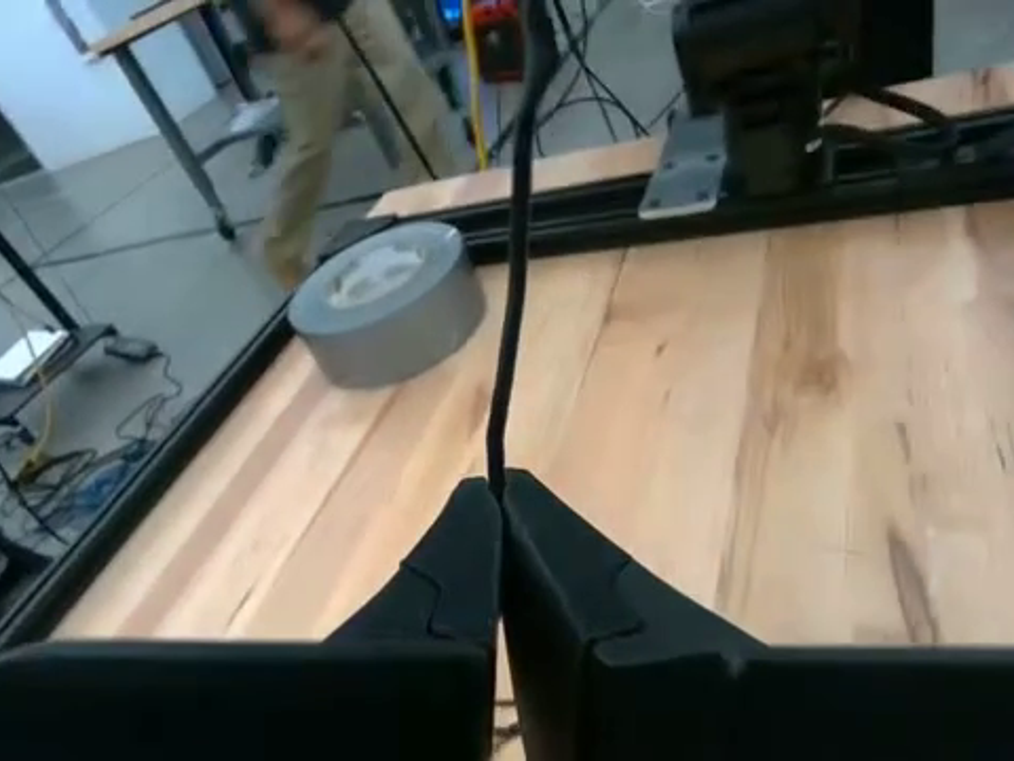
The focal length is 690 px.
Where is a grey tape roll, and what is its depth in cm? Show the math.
Position in the image: (387, 305)
Opposite edges: (309, 347), (471, 266)
Span in pixels = √((471 − 309)² + (347 − 266)²) = 181 px
Actual span ≈ 12.4 cm
Distance from the camera = focal length × actual span ÷ span in pixels = 690 × 12.4 ÷ 181 = 47.3 cm
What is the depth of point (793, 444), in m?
0.30
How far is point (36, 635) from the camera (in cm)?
39.5
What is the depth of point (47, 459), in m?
2.23
